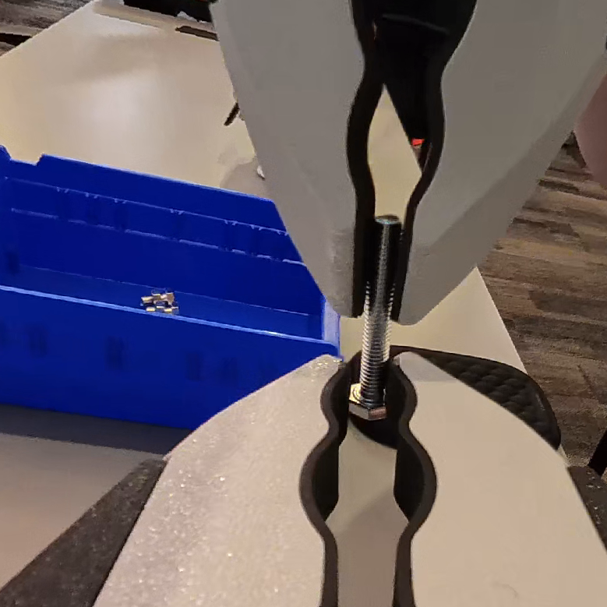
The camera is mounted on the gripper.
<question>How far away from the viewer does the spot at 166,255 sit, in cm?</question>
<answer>59.9 cm</answer>
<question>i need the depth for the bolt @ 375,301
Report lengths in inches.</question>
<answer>4.8 in</answer>
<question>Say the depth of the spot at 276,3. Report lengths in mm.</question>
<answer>107 mm</answer>
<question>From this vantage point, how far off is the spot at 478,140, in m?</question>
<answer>0.104 m</answer>
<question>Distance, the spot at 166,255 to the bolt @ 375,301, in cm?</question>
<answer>49.6 cm</answer>
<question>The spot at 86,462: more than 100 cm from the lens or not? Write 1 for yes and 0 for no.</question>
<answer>0</answer>
